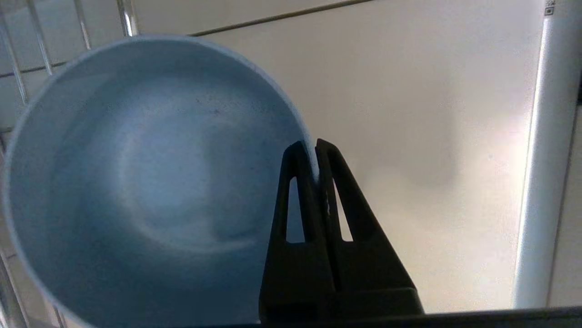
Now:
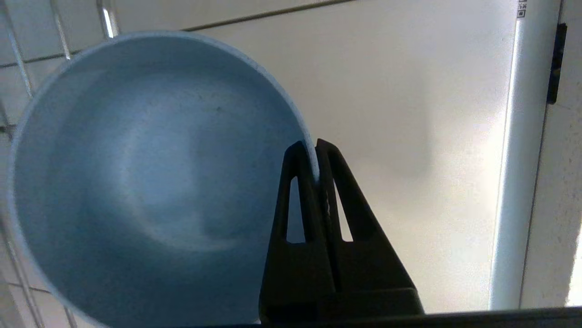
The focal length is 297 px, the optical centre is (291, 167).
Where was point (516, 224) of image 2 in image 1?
[542, 231]
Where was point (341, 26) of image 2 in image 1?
[359, 27]
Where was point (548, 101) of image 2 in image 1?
[578, 103]
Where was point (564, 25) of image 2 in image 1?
out of view
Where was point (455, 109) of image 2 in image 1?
[477, 111]
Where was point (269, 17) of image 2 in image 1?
[286, 19]
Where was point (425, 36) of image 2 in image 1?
[446, 37]
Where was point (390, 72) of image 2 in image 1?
[409, 73]
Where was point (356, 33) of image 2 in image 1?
[374, 35]
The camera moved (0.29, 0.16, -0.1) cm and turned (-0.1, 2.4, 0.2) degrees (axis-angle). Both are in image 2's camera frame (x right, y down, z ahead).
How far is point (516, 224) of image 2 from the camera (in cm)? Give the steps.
In image 1: (542, 231)
Lens distortion: small
Corrected for the turn = (542, 231) rotated by (0.1, -2.4, -0.2) degrees = (522, 228)
Parallax in x = 522 − 516 = 6 px, too small to triangulate
Depth ≈ 20.6 cm
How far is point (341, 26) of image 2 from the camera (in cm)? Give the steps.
In image 1: (359, 27)
Lens distortion: small
Corrected for the turn = (359, 27) rotated by (0.1, -2.4, -0.2) degrees = (346, 27)
Parallax in x = 346 − 341 = 5 px, too small to triangulate
Depth ≈ 21.3 cm
